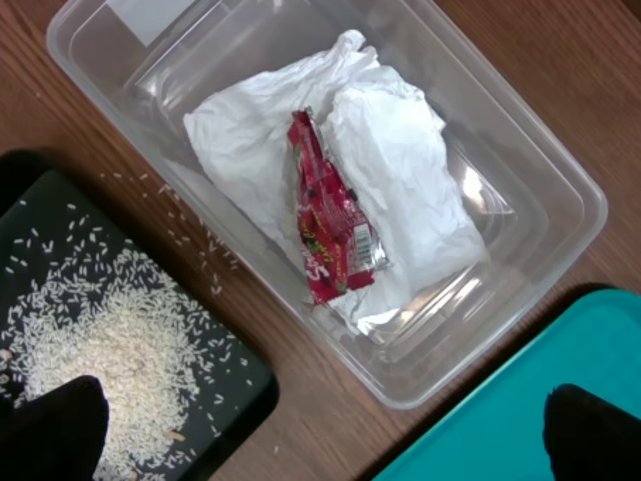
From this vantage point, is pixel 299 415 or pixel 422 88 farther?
pixel 299 415

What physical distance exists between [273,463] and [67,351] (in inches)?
7.44

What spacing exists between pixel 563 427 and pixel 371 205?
26.0 centimetres

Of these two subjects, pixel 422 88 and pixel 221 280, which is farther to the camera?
pixel 221 280

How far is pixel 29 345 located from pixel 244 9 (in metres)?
0.318

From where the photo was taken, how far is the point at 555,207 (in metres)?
0.331

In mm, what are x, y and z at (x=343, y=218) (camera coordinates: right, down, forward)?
(16, -16, 328)

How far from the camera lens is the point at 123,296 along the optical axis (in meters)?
0.368

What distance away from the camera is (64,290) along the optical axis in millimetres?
367

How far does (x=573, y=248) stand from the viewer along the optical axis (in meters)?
0.275

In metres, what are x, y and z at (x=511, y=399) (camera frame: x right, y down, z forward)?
(0.159, 0.132, 0.376)

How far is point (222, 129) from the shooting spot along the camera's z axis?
35.5 cm

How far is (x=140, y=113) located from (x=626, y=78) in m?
0.401

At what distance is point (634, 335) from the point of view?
0.377 m

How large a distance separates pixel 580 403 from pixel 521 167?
294 millimetres

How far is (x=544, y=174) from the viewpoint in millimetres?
306

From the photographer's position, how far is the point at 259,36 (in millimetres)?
367

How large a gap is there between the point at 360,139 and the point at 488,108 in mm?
90

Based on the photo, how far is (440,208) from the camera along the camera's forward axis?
0.357 meters

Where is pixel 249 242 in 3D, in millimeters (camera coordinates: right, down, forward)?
(-56, 2, 369)
